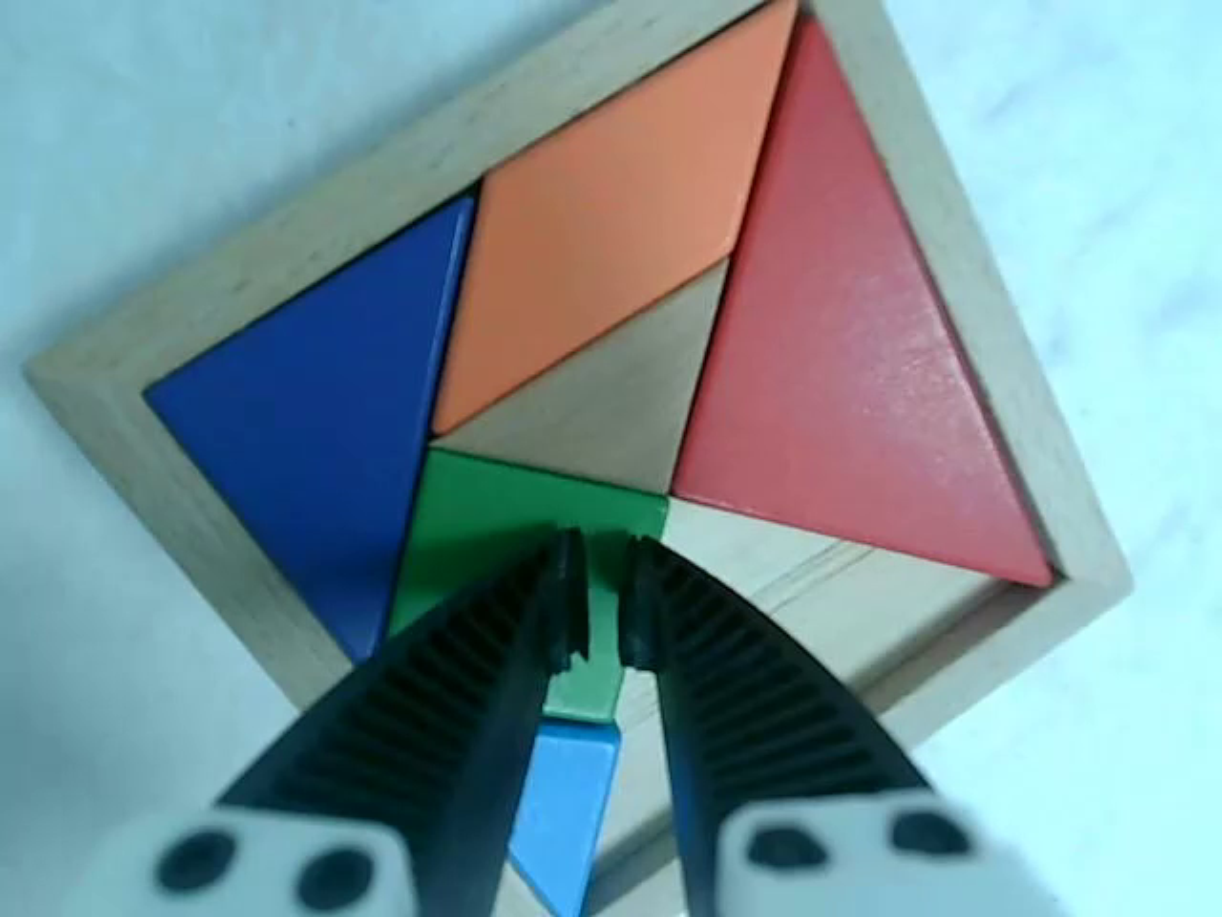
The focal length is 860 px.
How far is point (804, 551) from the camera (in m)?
0.140
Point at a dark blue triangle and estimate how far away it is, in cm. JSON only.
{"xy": [316, 440], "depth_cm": 11.4}
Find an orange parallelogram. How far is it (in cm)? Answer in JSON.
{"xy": [611, 213], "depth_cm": 11.7}
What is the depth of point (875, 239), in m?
0.126
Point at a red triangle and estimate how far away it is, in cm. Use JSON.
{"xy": [841, 365], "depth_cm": 12.8}
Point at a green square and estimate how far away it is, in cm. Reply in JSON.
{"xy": [487, 526], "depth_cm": 12.0}
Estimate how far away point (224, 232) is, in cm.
11.5
